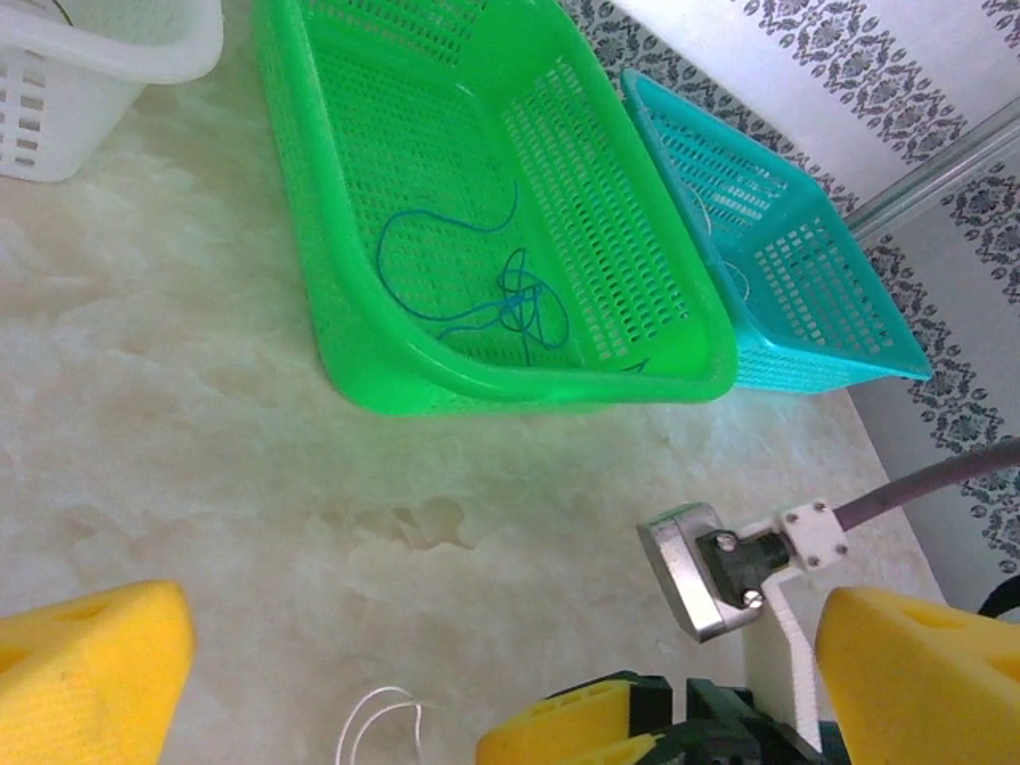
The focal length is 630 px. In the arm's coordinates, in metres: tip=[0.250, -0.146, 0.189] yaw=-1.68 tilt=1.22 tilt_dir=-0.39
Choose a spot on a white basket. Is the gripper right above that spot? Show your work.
White basket: at (80, 59)
Where the gripper would land: (181, 753)
Gap right in the image ≈ -0.110 m
Gap up in the image ≈ 0.164 m
Image right, in the arm's axes = (cos(yaw), sin(yaw)) = (cos(-1.68), sin(-1.68)) = (-0.109, -0.994)
Image up, in the arm's axes = (-sin(yaw), cos(yaw)) = (0.994, -0.109)
Move = gap right × image right + gap up × image up = -0.110 × (-0.109, -0.994) + 0.164 × (0.994, -0.109) = (0.175, 0.091) m
Goal = tip + move = (0.250, -0.146) + (0.175, 0.091) = (0.425, -0.055) m
Distance to move = √(0.175² + 0.091²) = 0.197 m
Lined up (within 0.02 m)? 0.197 ≥ 0.02, so no
